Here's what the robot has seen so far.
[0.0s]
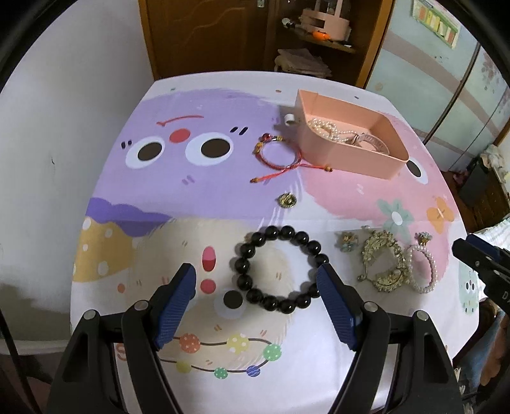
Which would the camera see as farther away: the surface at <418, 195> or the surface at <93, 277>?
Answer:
the surface at <418, 195>
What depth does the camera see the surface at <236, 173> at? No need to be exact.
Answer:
about 9 inches
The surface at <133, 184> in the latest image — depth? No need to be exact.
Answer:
about 9 inches
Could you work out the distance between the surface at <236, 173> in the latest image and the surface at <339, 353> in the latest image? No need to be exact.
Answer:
about 9 inches
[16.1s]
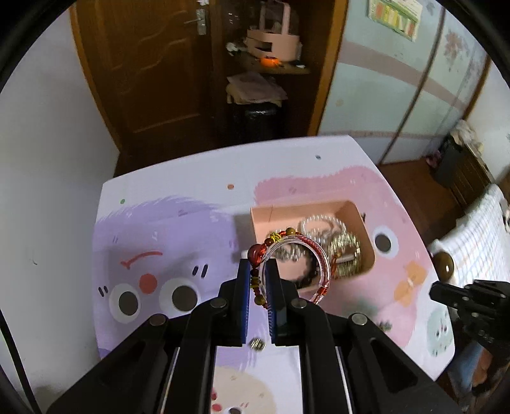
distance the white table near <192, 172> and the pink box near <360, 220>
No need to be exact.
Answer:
about 13 inches
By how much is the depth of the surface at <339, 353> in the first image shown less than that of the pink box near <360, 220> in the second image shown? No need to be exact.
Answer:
5 inches
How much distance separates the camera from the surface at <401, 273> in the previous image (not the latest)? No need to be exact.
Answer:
about 7 inches
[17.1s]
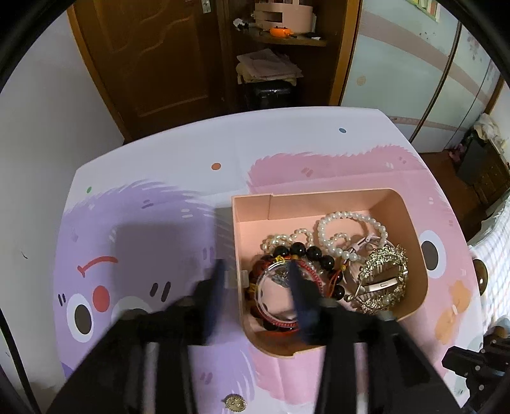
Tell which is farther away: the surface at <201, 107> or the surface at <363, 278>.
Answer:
the surface at <201, 107>
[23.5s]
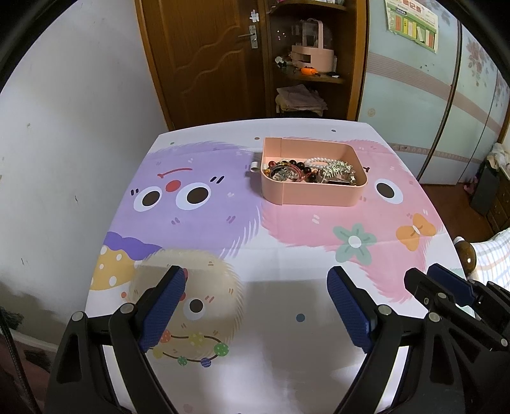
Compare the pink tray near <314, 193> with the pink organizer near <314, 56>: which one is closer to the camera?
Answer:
the pink tray
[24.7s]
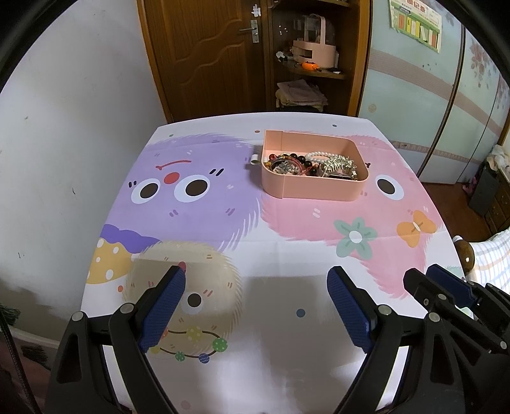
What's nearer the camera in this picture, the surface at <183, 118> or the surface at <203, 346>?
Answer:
the surface at <203, 346>
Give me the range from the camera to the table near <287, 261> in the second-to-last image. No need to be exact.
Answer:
about 10 inches
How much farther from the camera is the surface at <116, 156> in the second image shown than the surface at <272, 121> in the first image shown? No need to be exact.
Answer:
37 inches
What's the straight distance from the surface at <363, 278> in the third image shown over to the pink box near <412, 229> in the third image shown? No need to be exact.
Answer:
about 3 inches
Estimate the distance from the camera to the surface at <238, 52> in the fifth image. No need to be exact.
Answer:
about 41 inches
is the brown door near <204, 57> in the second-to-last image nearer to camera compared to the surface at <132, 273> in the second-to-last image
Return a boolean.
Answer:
false
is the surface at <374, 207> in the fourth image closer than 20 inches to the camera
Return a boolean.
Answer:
true
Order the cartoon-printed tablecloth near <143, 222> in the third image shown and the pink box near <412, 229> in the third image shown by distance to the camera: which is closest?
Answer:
the pink box
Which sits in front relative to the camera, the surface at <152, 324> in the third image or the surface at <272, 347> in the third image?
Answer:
the surface at <152, 324> in the third image
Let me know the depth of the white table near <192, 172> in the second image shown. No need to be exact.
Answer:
about 15 inches
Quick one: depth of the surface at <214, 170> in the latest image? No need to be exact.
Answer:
about 14 inches
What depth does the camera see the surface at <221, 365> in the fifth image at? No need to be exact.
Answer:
about 7 inches
